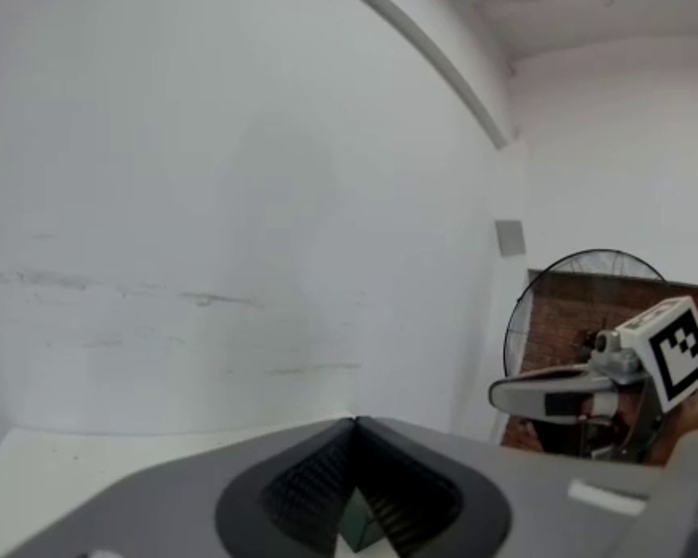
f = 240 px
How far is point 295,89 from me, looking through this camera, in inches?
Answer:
19.0 inches from the camera.
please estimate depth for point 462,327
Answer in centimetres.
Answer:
Looks like 102.1 centimetres.
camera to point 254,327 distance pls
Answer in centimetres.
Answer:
I'd estimate 46.8 centimetres.
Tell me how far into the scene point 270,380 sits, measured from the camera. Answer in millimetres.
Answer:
It's 491 millimetres away.
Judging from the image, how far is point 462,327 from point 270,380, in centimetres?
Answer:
Roughly 86.6 centimetres.
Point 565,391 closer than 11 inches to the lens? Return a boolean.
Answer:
true
